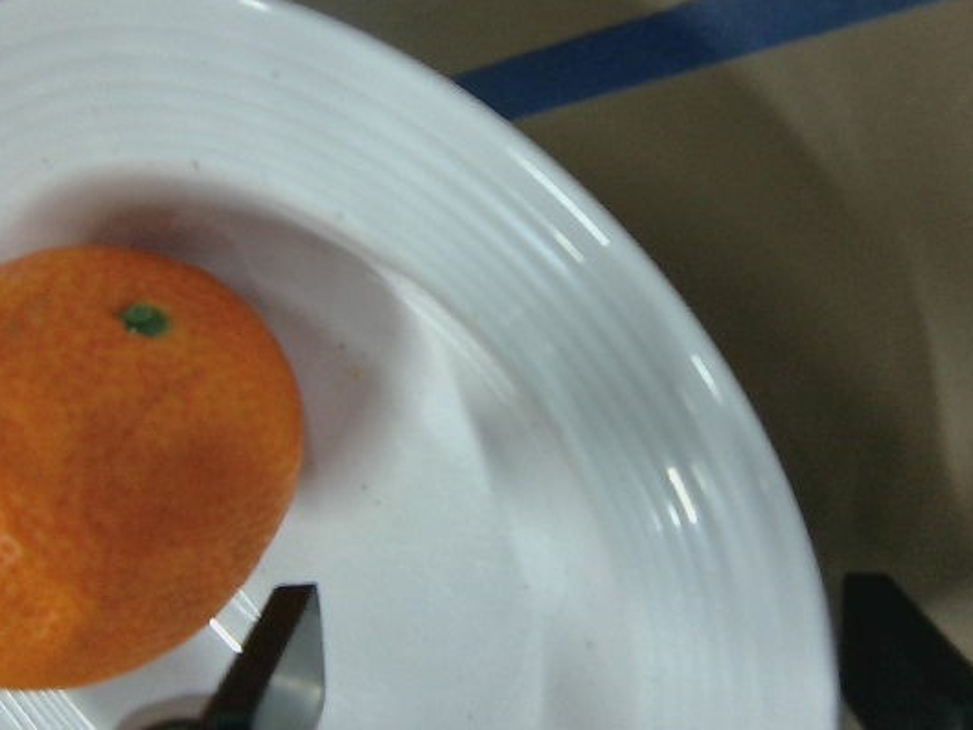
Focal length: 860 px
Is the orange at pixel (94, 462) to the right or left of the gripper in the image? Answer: left
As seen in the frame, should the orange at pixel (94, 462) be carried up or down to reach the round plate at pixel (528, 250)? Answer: up
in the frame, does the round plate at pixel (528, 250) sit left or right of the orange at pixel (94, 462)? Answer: right
